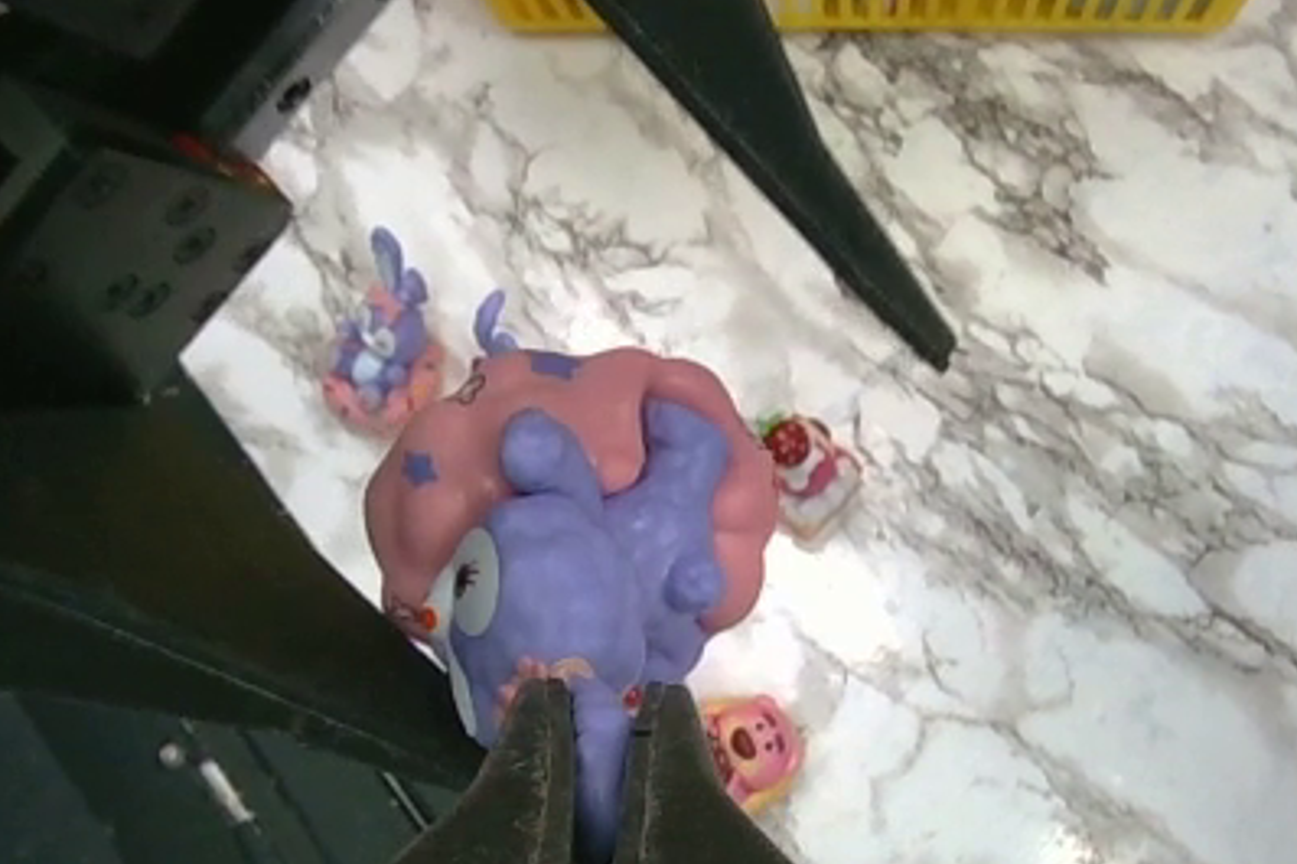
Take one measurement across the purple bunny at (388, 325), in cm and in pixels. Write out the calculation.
Actual size ≈ 7.3 cm
Edge pixels: (362, 405), (407, 269)
Size in pixels = √((407 - 362)² + (405 - 269)²) = 143 px
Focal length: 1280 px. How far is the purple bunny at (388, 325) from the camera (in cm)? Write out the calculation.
Depth = focal length × actual size / size in pixels = 1280 × 7.3 / 143 = 65.3 cm
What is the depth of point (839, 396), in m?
0.619
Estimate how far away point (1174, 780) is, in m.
0.552
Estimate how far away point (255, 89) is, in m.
0.165
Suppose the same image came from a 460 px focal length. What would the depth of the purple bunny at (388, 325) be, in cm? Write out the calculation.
Depth = focal length × actual size / size in pixels = 460 × 7.3 / 143 = 23.5 cm
